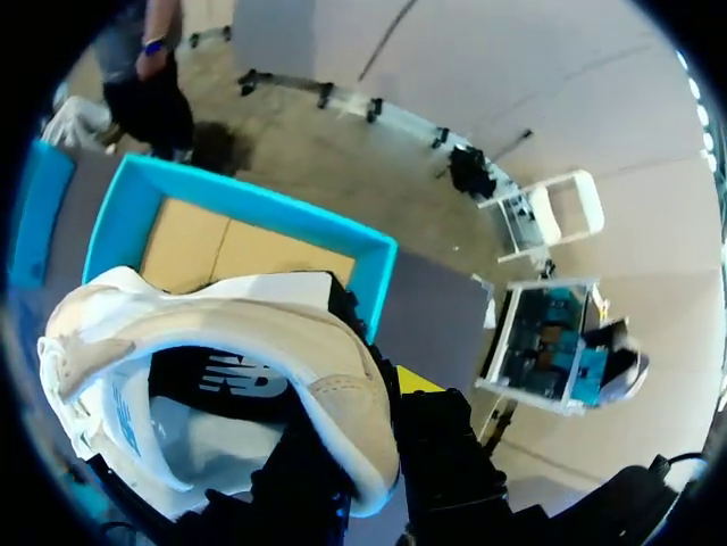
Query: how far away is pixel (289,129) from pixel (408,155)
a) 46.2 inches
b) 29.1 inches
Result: b
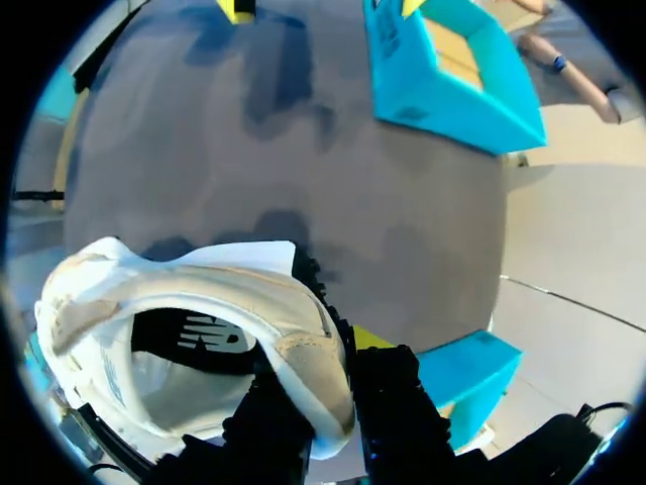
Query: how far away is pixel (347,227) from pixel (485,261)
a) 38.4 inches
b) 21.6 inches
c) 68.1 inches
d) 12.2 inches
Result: d
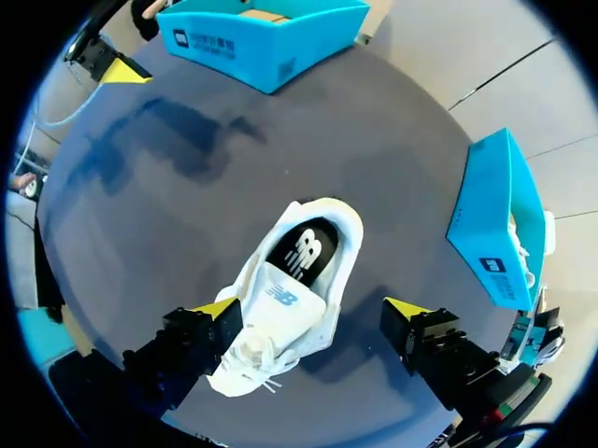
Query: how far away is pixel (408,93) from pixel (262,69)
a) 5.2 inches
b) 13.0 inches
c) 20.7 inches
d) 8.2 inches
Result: b
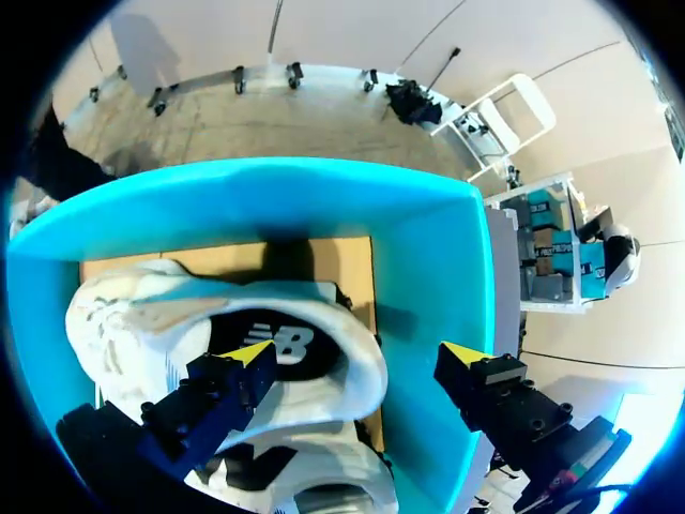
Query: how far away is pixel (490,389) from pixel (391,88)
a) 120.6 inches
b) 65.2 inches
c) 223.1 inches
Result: b
